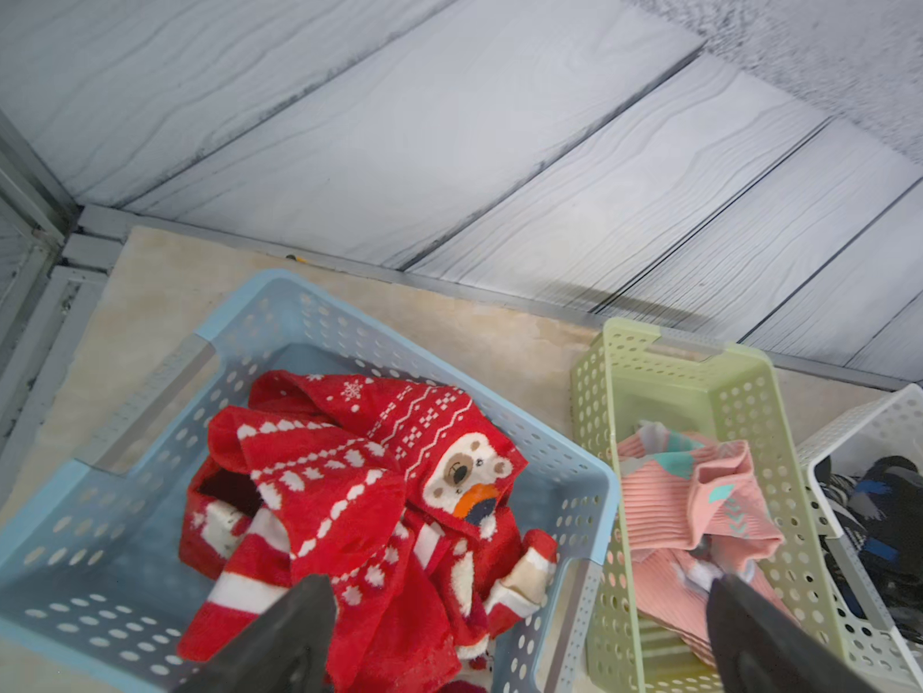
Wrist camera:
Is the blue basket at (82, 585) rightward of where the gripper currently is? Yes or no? no
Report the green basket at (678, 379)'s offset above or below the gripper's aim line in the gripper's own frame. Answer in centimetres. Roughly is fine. 12 cm down
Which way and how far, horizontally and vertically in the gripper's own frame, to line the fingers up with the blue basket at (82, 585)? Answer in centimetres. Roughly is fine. 24 cm left, 11 cm down
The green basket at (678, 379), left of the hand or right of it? right
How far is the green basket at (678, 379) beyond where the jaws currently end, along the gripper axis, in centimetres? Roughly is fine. 32 cm
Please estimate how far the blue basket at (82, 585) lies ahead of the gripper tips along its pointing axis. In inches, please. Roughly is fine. 3 in
